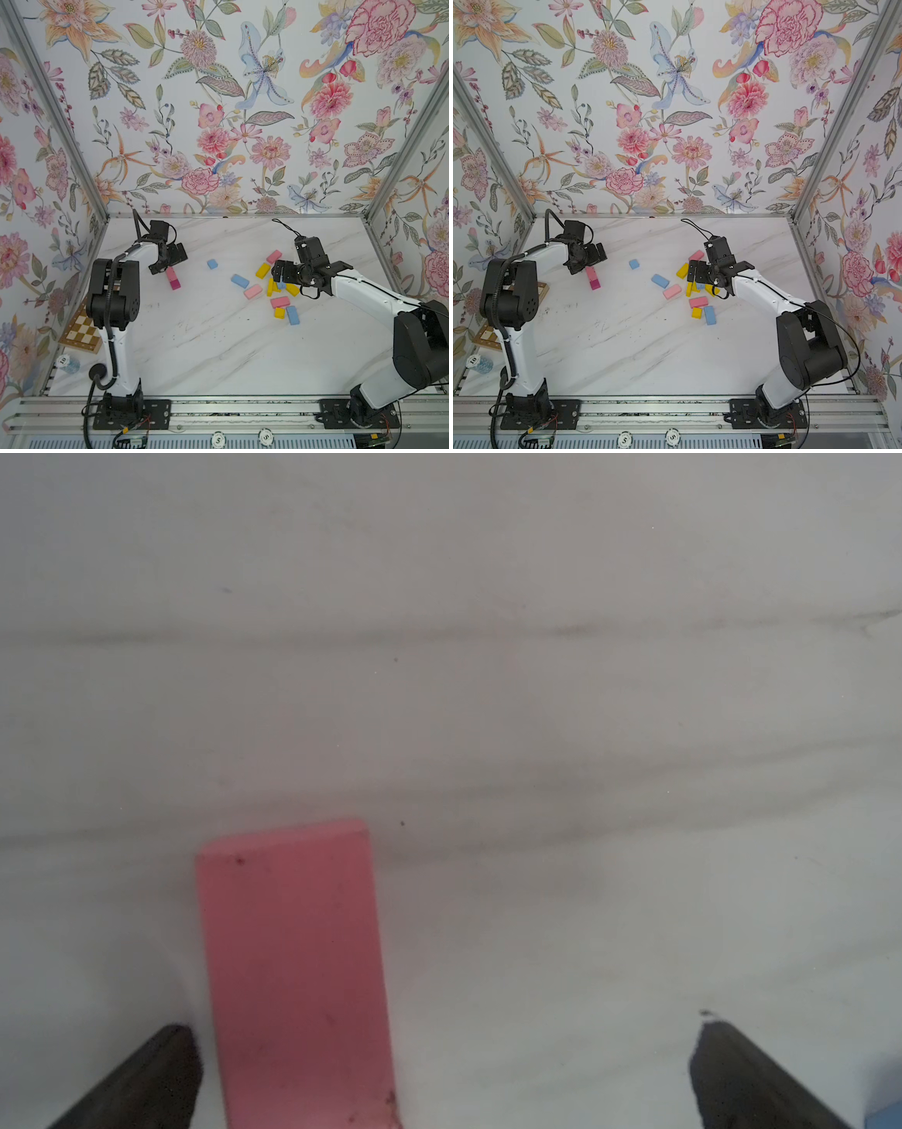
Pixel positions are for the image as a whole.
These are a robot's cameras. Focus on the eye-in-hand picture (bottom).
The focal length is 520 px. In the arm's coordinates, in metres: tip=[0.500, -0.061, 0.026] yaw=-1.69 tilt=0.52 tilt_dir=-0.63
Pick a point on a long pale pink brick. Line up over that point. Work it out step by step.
Long pale pink brick: pixel (297, 990)
Spot straight below the gripper: (429, 1015)
Offset right in the picture ≈ -0.027 m
Offset up in the picture ≈ 0.014 m
Picture right, in the arm's axes = (cos(yaw), sin(yaw)) = (cos(-1.69), sin(-1.69)) = (-0.119, -0.993)
Picture up, in the arm's axes = (-sin(yaw), cos(yaw)) = (0.993, -0.119)
Move = offset right × picture right + offset up × picture up = -0.027 × (-0.119, -0.993) + 0.014 × (0.993, -0.119) = (0.017, 0.025) m
Target = tip + move = (0.500, -0.061) + (0.017, 0.025) = (0.517, -0.036) m
Length of the move = √(0.017² + 0.025²) = 0.030 m
Lined up to begin with (within 0.02 m)? 0.030 ≥ 0.02, so no
